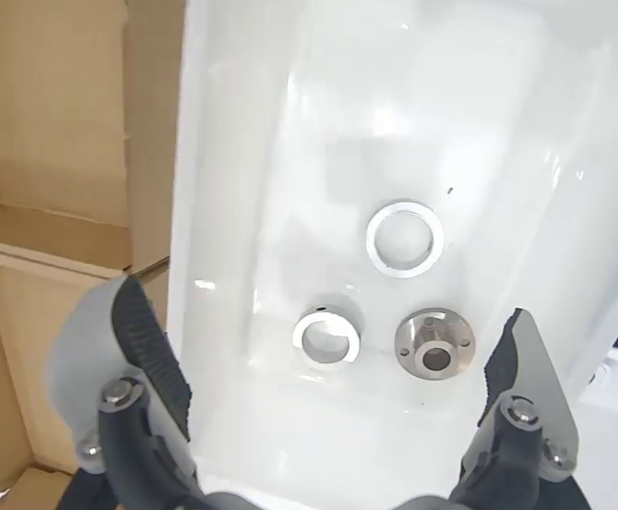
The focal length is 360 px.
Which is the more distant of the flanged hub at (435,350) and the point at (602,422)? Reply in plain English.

Between the flanged hub at (435,350) and the point at (602,422), the object deeper in the scene is the point at (602,422).

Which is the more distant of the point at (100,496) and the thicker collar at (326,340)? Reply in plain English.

Between the point at (100,496) and the thicker collar at (326,340), the object deeper in the scene is the thicker collar at (326,340).

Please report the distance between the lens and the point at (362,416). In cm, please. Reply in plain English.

The point at (362,416) is at a depth of 28 cm.

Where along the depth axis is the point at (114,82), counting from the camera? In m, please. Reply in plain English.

Measured from the camera, the point at (114,82) is 0.25 m away.

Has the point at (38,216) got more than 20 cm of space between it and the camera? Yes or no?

yes

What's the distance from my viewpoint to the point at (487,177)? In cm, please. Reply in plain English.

From where the picture was taken, the point at (487,177) is about 22 cm away.

